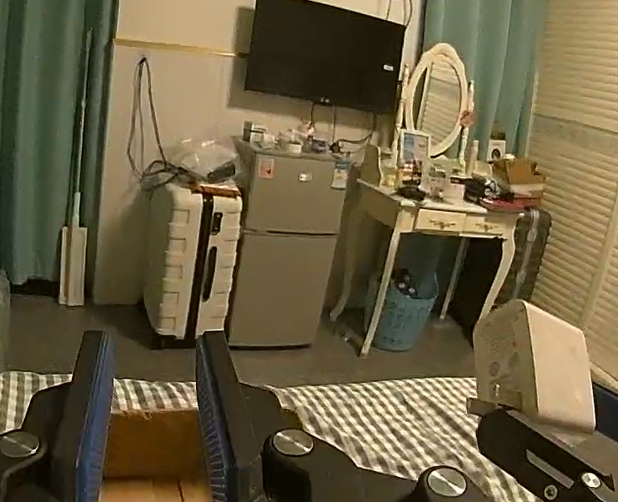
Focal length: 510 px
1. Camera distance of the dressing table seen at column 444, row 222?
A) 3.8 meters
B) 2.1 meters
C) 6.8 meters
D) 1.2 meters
B
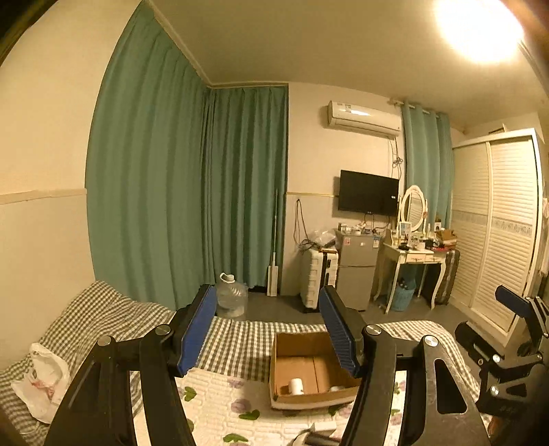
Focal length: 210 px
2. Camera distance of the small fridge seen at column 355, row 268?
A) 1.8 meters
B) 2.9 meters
A
